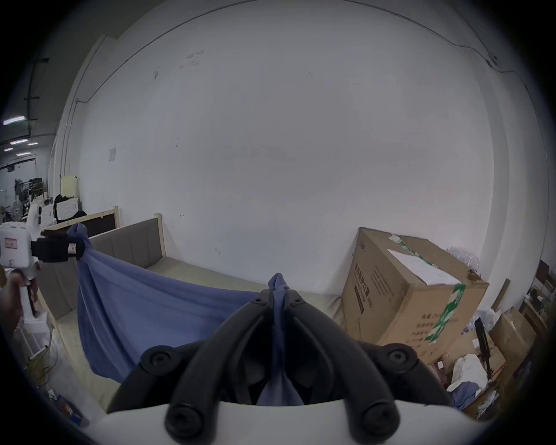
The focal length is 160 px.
[request] Let me know the depth of the surface at (357, 96). Use m. Round it.
[reply] 0.73m.
[request] Distance between the surface at (160, 180) and the surface at (359, 257) please
Use m. Round it.
[reply] 1.57m.
[request] What's the camera's distance to the surface at (325, 117) (m)? Round it.
[reply] 0.81m.
[request] I'm wondering how far the surface at (367, 234) is from the surface at (196, 223). Use m. Round it.
[reply] 1.14m.
[request] depth check: the surface at (359, 257) vs the surface at (196, 223), which is farther
[reply] The surface at (196, 223).
[request] Give the depth of the surface at (326, 164) relative to the camera. Use m. Round it.
[reply] 0.87m.
